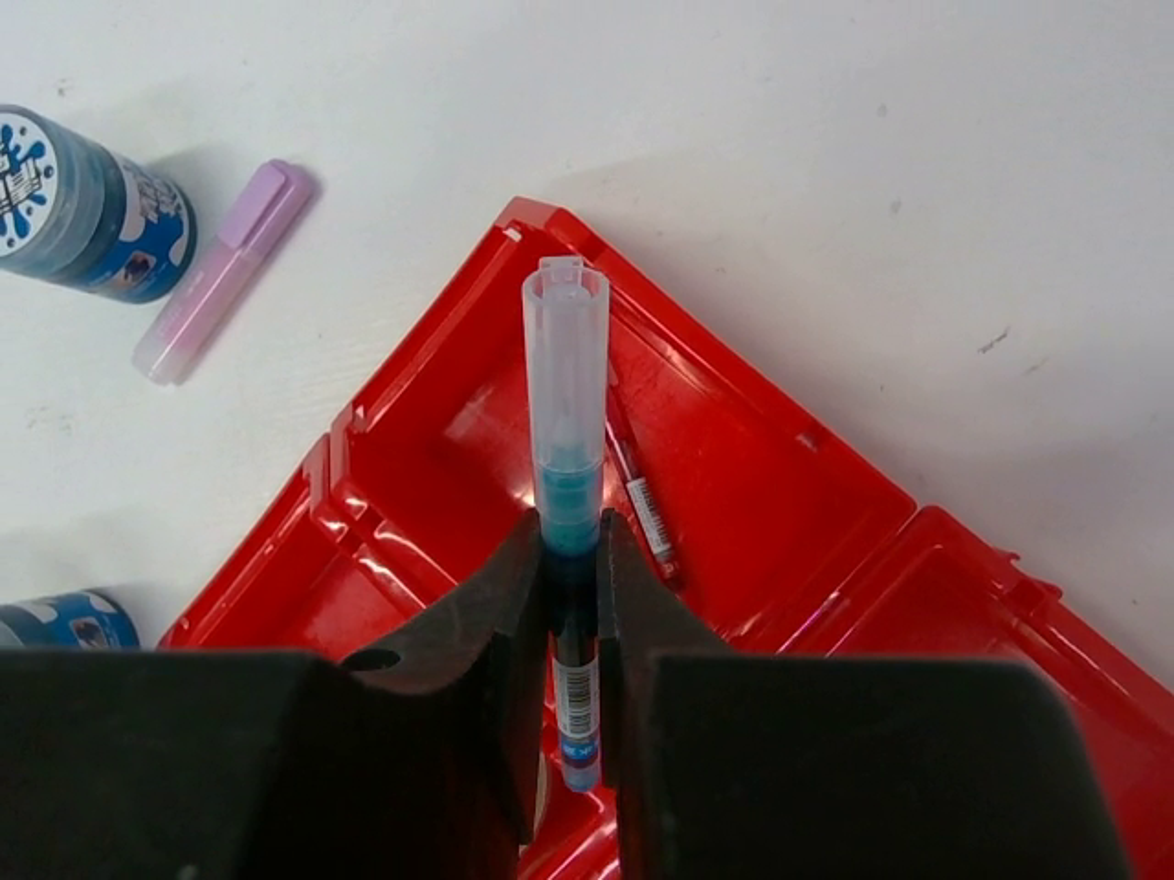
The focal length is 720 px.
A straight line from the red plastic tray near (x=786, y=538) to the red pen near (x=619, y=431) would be 8 centimetres long.
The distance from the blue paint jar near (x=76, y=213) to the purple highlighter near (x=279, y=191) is 8 centimetres.
